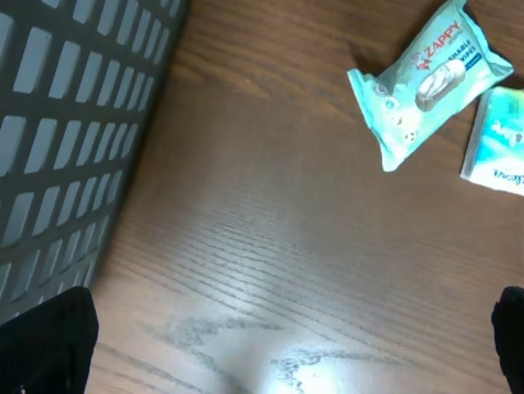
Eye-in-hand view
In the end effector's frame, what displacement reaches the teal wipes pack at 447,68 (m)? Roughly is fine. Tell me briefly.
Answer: 0.11 meters right, 0.00 meters up and 0.23 meters forward to get there.
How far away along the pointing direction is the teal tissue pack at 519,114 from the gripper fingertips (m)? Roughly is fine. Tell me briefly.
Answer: The teal tissue pack at 519,114 is 0.22 meters ahead.
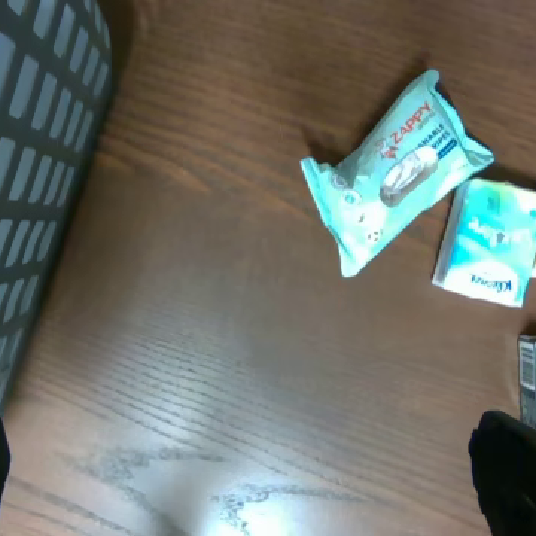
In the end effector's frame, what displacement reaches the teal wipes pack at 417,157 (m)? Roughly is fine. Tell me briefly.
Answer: 0.11 meters right, 0.00 meters up and 0.23 meters forward to get there.
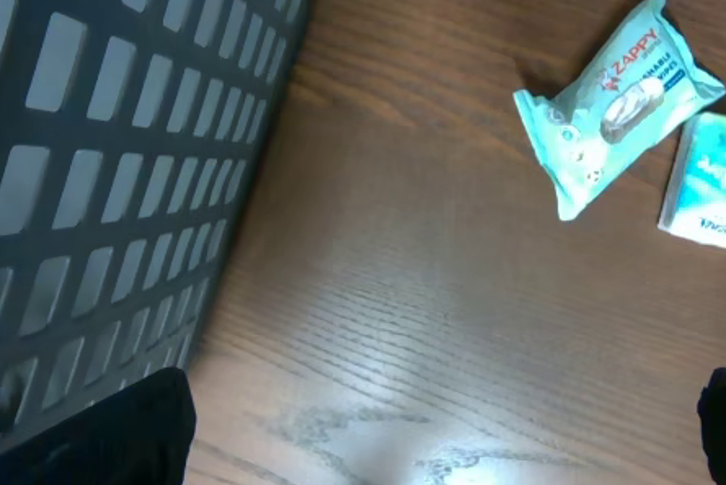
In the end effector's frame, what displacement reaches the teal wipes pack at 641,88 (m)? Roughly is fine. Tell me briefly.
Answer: 0.11 meters right, 0.00 meters up and 0.23 meters forward to get there.
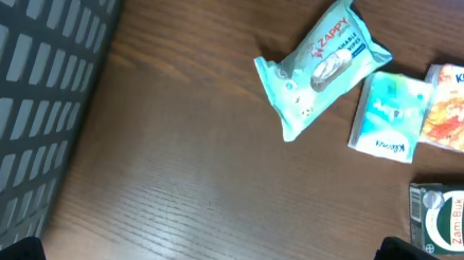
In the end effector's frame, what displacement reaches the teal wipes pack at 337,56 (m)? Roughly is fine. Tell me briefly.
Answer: 0.11 meters right, 0.00 meters up and 0.23 meters forward to get there.
